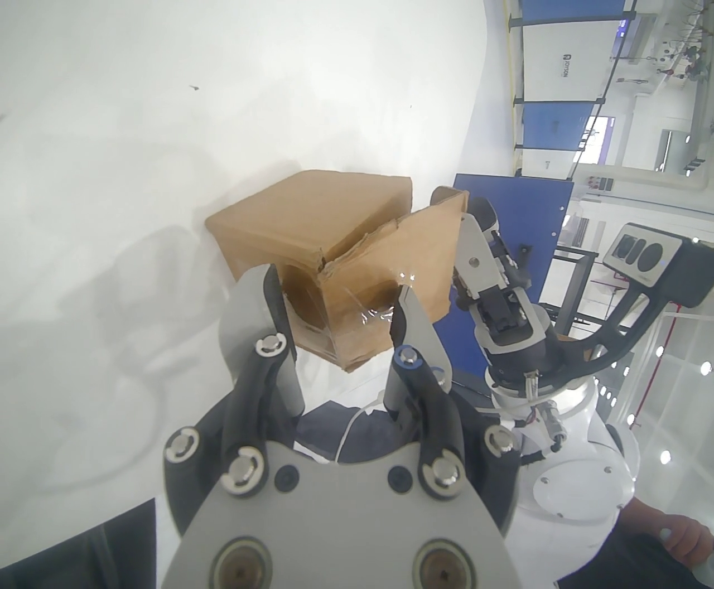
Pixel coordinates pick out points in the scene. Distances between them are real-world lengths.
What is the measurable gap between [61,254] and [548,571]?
1.414 feet

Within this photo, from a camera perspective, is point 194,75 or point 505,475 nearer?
point 505,475

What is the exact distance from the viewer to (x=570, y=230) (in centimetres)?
482.5

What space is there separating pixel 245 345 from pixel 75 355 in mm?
85

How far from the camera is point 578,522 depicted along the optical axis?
0.21 metres

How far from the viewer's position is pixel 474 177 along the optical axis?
541mm

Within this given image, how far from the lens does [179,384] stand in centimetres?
15.1

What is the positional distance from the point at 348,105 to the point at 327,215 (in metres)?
0.14

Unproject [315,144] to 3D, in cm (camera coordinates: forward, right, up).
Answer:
(18.7, -2.2, 10.6)

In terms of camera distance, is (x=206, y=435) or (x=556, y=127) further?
(x=556, y=127)

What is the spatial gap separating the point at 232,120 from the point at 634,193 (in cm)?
610.8

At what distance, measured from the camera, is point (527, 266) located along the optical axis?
493 millimetres

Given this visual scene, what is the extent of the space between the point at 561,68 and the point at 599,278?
14.720ft

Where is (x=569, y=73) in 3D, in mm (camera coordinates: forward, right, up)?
(2820, 2588, 2562)

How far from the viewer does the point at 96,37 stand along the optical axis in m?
0.08

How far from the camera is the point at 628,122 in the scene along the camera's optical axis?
13.354 ft

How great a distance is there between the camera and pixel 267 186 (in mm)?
164

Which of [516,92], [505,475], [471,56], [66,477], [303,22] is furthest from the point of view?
[516,92]

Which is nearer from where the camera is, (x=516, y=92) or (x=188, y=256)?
(x=188, y=256)

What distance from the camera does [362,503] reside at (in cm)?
5.4

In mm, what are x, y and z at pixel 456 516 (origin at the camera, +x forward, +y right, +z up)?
(52, 22, -45)

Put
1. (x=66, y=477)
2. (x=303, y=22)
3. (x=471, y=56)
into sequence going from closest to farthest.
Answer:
1. (x=66, y=477)
2. (x=303, y=22)
3. (x=471, y=56)

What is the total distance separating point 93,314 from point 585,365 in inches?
11.41
